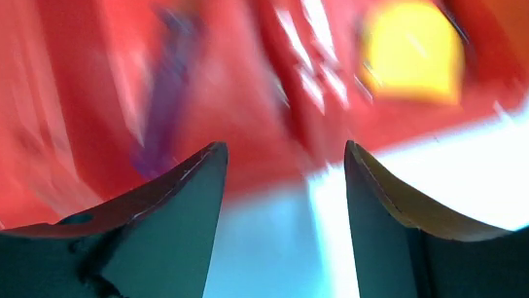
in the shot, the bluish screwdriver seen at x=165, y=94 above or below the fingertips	above
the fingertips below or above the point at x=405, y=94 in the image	below
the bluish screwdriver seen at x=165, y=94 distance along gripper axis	7.3 centimetres
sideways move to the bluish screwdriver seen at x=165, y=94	7.7 centimetres left
